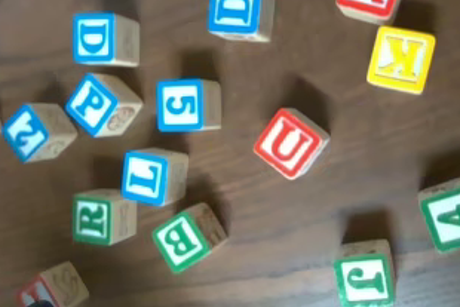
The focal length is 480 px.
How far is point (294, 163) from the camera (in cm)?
27.2
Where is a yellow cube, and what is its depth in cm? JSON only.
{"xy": [404, 48], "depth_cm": 25.0}
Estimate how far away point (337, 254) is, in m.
0.28
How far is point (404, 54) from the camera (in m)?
0.25
